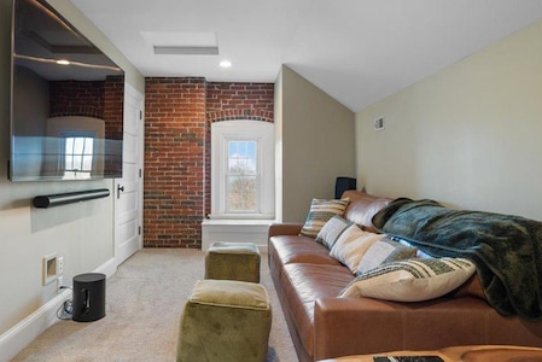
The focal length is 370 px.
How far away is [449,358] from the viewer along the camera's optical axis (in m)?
1.33

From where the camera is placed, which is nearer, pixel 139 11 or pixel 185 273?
pixel 139 11

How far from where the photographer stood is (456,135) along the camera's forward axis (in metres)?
2.72

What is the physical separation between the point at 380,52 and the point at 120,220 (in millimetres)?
3277

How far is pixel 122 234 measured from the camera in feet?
14.4

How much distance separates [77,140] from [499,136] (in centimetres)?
277

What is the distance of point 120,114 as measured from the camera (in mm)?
3503

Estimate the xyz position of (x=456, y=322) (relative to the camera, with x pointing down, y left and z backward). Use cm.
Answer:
(56, -73, -157)

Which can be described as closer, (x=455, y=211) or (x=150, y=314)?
(x=455, y=211)

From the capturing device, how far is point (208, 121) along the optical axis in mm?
5449

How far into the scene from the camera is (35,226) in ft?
7.73

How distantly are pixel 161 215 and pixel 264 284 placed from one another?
7.59 feet

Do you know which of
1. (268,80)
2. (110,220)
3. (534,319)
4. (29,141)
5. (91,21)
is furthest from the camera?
(268,80)

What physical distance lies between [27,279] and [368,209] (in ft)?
8.66

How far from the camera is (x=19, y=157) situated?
77.3 inches

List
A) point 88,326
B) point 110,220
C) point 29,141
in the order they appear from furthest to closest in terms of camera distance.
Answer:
point 110,220 > point 88,326 > point 29,141

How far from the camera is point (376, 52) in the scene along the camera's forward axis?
3203mm

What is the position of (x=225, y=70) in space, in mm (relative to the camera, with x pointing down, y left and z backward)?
(-1460, 614, -4851)

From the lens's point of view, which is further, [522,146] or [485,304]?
[522,146]

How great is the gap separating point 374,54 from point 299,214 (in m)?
2.07

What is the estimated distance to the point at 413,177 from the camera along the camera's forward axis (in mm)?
3375

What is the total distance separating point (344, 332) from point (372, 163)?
296 cm

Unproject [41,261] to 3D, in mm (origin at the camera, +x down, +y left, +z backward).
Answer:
(548, 1569, -2457)
